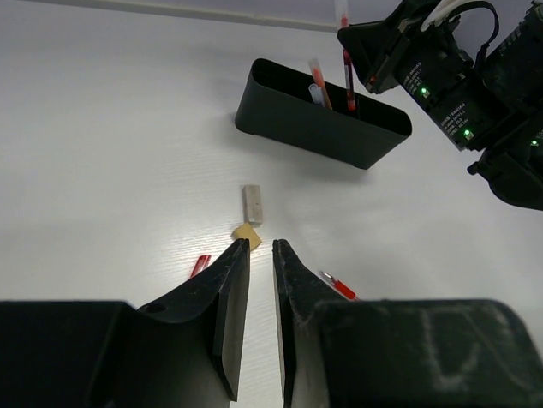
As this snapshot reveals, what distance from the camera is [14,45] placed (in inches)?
16.80

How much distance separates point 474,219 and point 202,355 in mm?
642

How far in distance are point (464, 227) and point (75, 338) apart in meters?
0.642

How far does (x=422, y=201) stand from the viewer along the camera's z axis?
0.560m

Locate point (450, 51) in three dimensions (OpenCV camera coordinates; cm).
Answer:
(16.5, -13.9, 30.5)

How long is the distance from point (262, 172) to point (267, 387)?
0.269 meters

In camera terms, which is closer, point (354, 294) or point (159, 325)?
point (159, 325)

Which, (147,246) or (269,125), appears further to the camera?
(269,125)

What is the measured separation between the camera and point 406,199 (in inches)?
21.62

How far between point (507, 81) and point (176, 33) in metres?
0.466

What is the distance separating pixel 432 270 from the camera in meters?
0.505

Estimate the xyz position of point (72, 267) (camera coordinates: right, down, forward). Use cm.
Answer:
(-20.4, 6.5, 34.1)

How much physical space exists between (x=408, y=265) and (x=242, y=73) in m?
0.395

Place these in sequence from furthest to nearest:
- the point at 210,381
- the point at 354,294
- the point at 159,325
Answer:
the point at 354,294, the point at 210,381, the point at 159,325

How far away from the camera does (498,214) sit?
2.017 ft

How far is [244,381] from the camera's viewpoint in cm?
35.1

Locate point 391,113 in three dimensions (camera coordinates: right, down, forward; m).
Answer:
(0.175, -0.131, 0.485)

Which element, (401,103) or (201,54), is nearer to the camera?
(201,54)

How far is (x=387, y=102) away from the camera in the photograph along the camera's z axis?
643 millimetres

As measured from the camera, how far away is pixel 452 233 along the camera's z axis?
0.553 m

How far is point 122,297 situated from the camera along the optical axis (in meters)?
0.346

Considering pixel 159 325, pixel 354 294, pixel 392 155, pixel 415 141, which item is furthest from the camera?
pixel 415 141

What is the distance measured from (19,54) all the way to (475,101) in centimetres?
52.6
